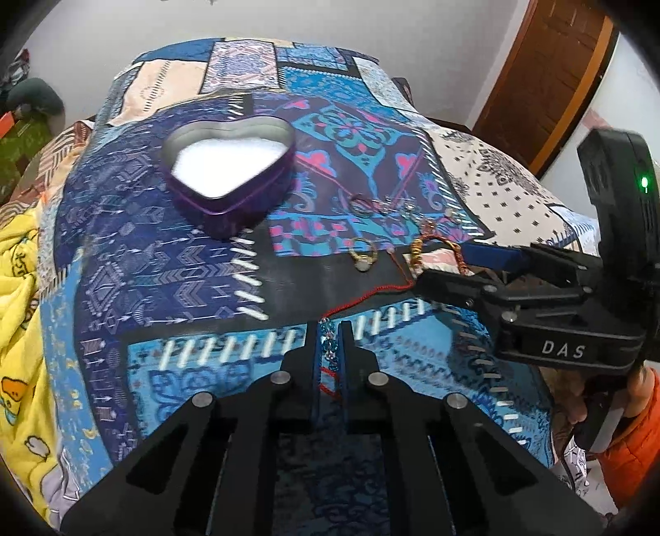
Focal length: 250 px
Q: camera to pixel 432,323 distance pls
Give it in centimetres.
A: 13.9 centimetres
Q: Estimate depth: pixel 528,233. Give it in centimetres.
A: 18.6 centimetres
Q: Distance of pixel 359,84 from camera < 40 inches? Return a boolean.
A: true
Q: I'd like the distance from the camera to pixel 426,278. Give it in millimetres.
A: 144 millimetres
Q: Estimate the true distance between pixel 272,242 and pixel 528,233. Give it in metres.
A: 0.226 metres
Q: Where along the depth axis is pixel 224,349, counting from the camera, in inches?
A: 4.1 inches
